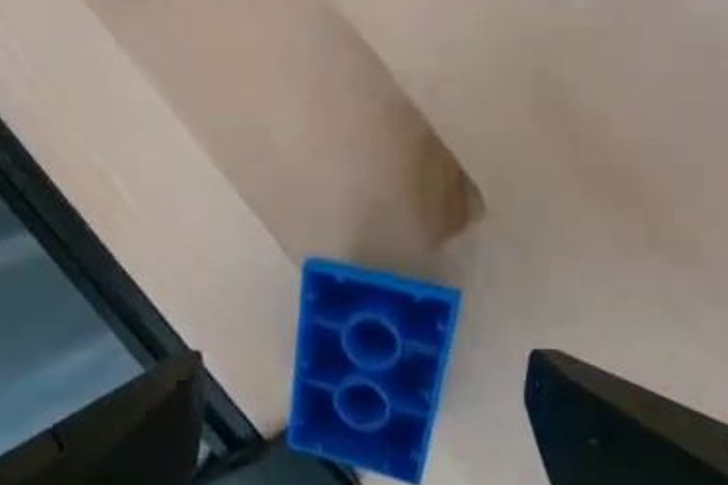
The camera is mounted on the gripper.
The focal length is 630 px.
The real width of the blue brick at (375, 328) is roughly 3 cm.
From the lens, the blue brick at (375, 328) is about 13 cm away.
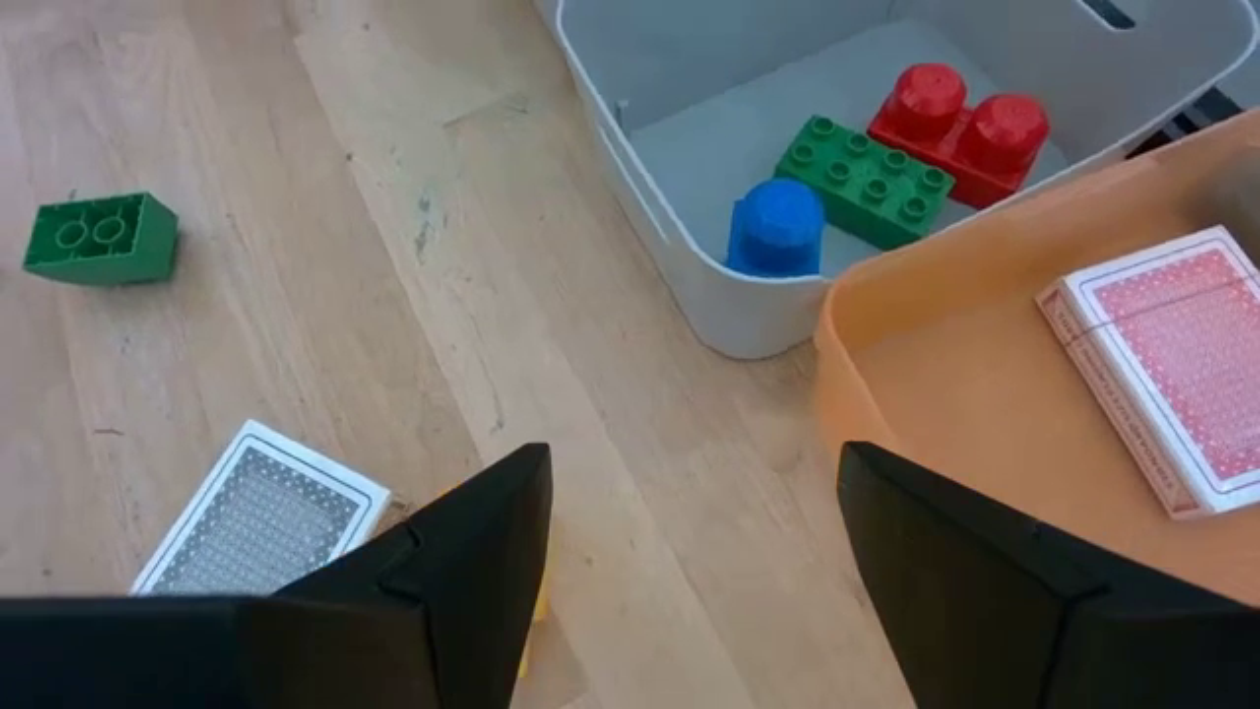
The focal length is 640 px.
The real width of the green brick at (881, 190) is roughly 4 cm.
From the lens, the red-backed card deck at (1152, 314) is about 22 cm away.
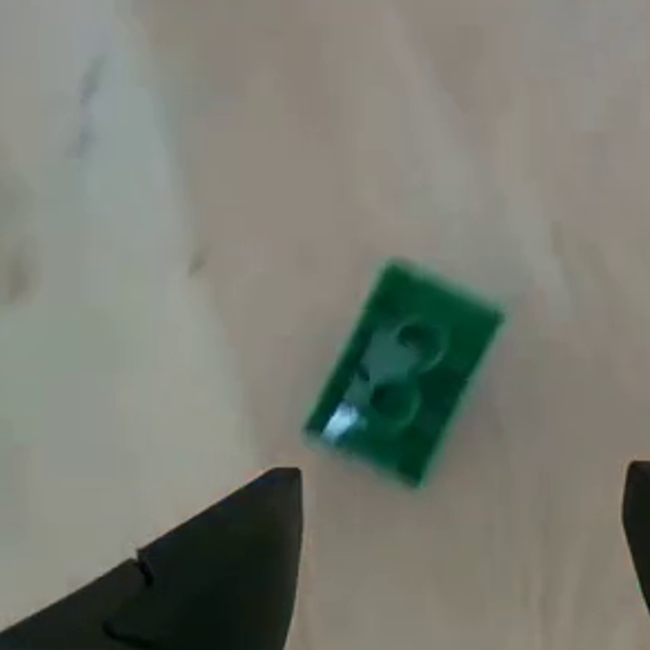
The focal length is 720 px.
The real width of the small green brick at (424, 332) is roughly 3 cm.
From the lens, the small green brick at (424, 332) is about 17 cm away.
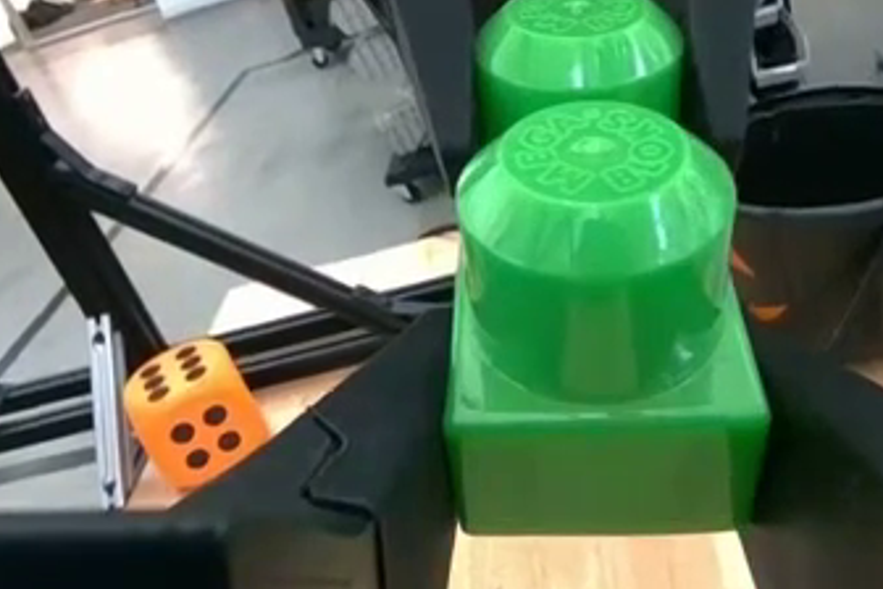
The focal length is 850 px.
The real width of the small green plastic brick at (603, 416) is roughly 3 cm.
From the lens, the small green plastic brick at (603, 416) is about 8 cm away.
